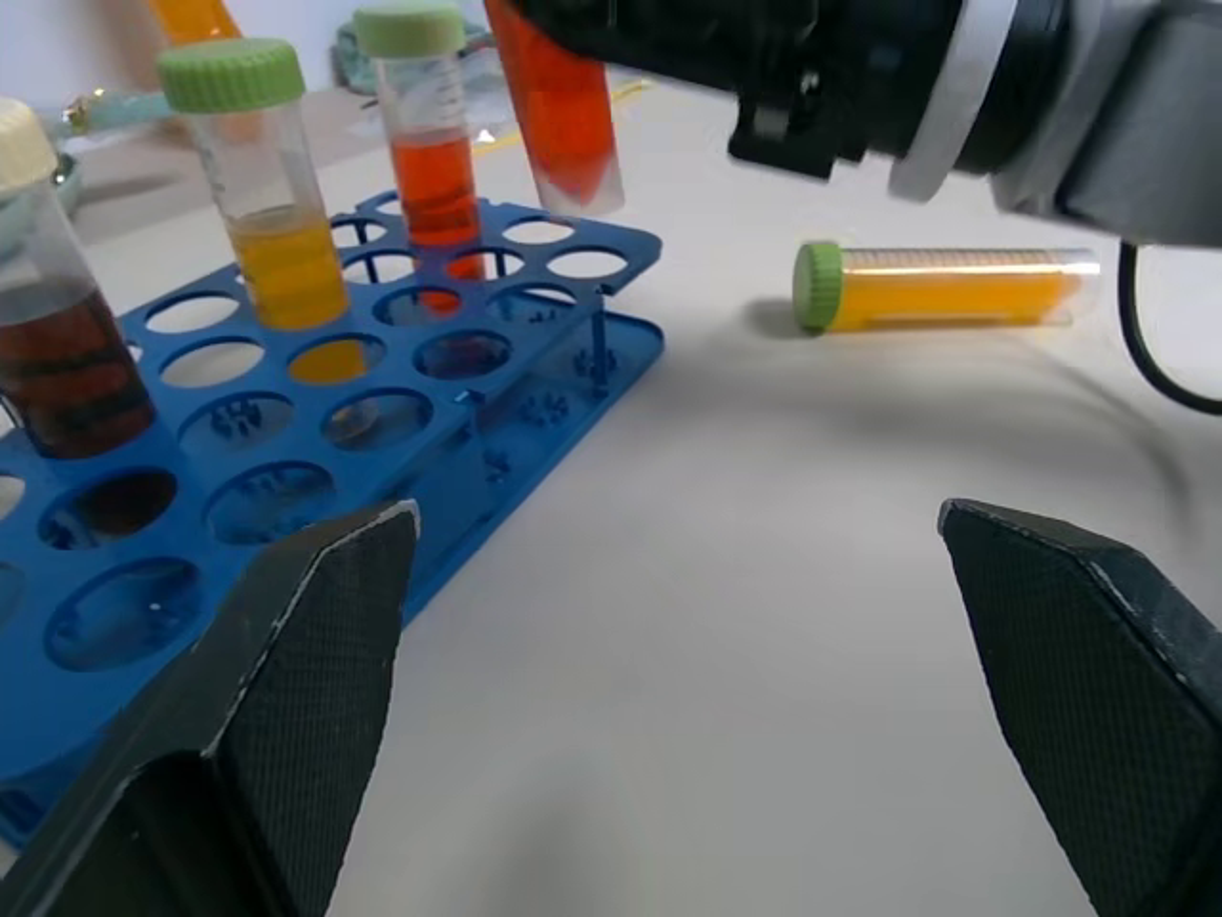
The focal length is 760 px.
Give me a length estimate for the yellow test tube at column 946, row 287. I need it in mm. 115mm.
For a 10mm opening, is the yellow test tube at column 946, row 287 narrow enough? No.
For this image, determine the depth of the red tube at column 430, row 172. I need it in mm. 274mm.
